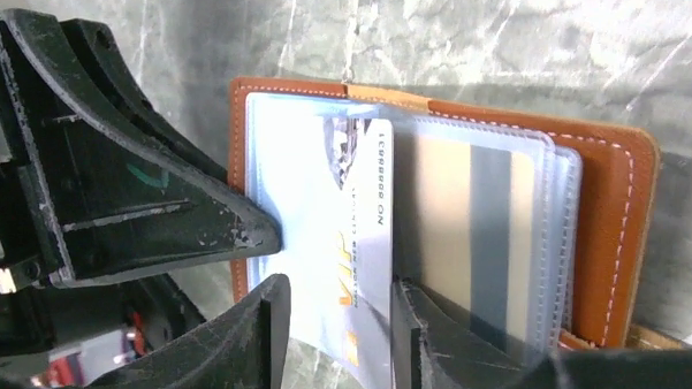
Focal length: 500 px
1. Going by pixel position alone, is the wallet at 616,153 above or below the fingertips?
Above.
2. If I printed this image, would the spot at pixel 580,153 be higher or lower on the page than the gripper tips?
Higher.
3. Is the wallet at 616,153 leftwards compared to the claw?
No.
